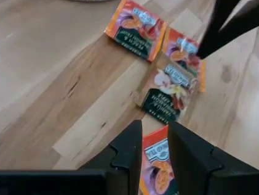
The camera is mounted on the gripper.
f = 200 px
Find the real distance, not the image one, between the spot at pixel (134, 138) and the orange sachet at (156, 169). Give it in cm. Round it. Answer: 11cm
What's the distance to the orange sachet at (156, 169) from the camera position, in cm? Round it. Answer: 17cm
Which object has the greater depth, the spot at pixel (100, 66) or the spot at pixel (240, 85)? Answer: the spot at pixel (240, 85)
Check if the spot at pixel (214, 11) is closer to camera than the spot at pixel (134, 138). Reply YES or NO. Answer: NO
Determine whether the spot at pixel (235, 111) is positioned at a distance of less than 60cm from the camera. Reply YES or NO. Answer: YES
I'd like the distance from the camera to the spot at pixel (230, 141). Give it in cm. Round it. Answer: 23cm
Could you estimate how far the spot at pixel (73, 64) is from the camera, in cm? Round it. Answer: 19cm
